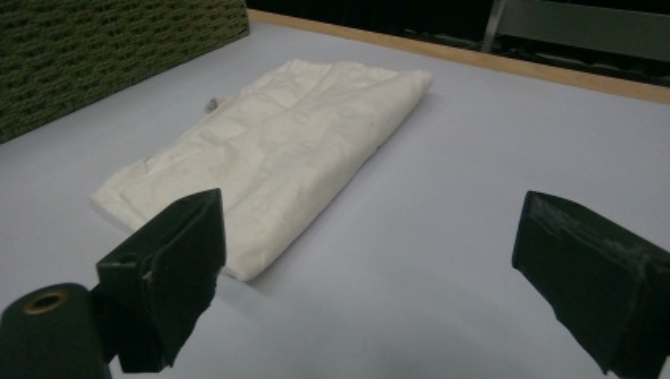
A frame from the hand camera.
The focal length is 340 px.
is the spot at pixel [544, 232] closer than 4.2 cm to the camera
nope

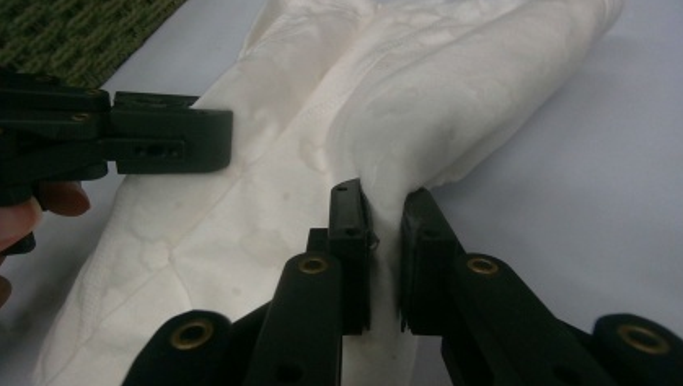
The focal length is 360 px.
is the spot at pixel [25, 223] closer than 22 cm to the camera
yep

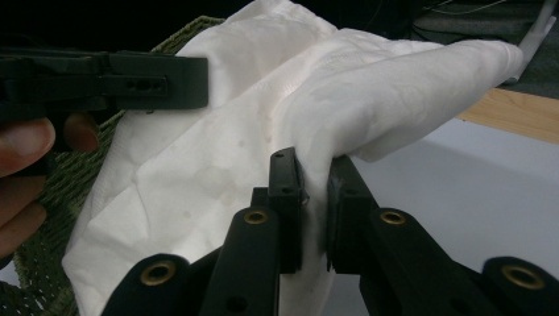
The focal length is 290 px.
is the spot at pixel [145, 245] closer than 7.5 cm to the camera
nope

